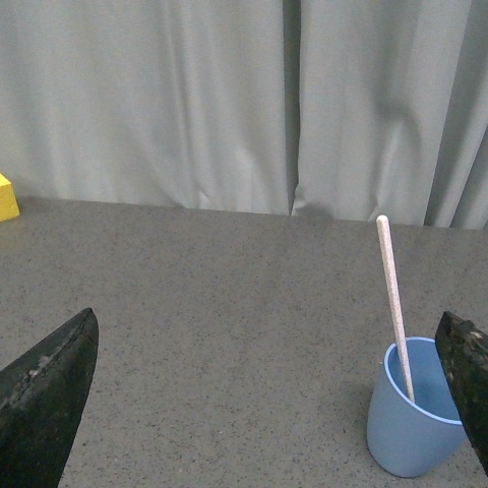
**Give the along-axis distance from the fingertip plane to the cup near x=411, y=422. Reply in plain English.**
The cup near x=411, y=422: 107 mm.

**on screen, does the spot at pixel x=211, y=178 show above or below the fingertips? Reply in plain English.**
In the image, the spot at pixel x=211, y=178 is above the fingertips.

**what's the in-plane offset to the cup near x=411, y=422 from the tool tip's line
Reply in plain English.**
Needs 120 mm right and 182 mm down to point at the cup near x=411, y=422.

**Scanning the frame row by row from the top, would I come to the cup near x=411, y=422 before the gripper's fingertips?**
No.

